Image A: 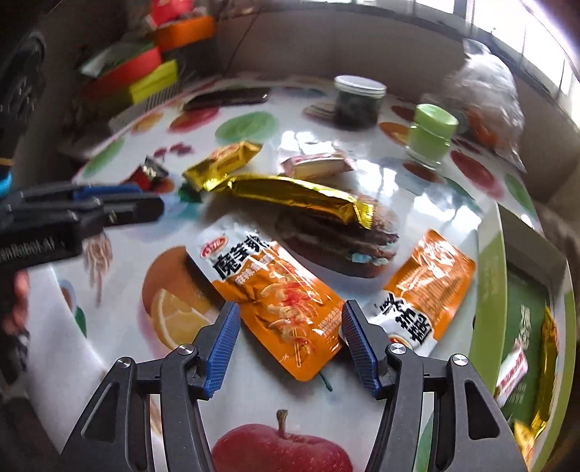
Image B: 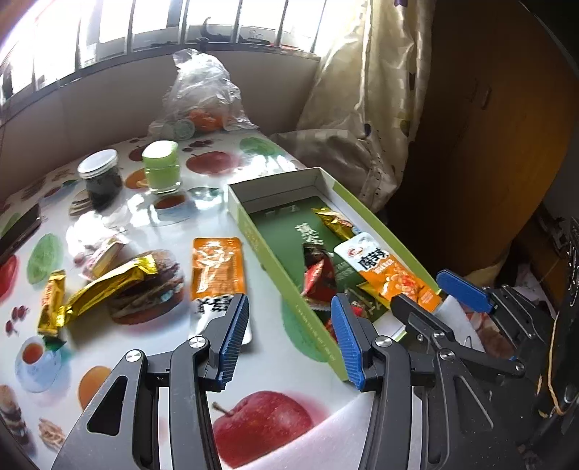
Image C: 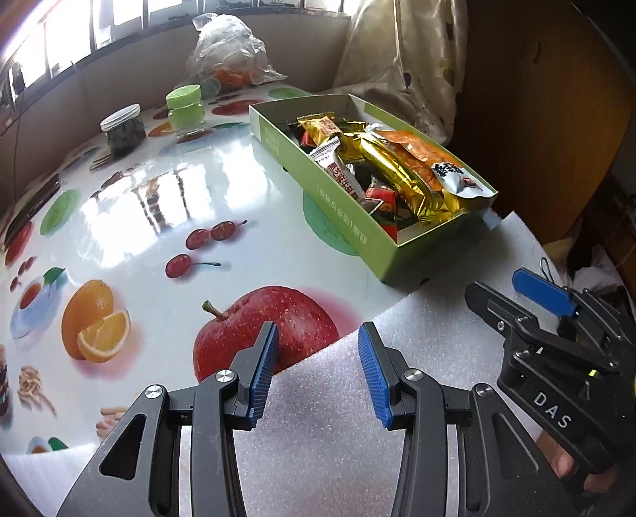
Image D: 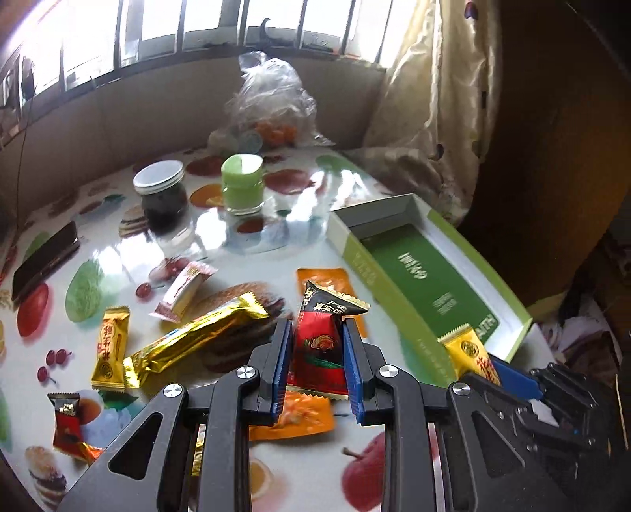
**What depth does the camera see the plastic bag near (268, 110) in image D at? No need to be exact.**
14 inches

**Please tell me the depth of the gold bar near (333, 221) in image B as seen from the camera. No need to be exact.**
10 inches

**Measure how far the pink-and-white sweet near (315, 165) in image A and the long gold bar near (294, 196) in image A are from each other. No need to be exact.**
2 inches

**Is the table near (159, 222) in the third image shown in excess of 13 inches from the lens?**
no

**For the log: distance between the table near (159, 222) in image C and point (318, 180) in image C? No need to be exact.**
5 inches

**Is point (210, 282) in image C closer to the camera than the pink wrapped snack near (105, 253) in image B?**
yes

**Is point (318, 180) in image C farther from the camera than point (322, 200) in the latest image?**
no

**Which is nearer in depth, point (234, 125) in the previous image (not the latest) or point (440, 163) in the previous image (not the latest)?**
point (440, 163) in the previous image (not the latest)

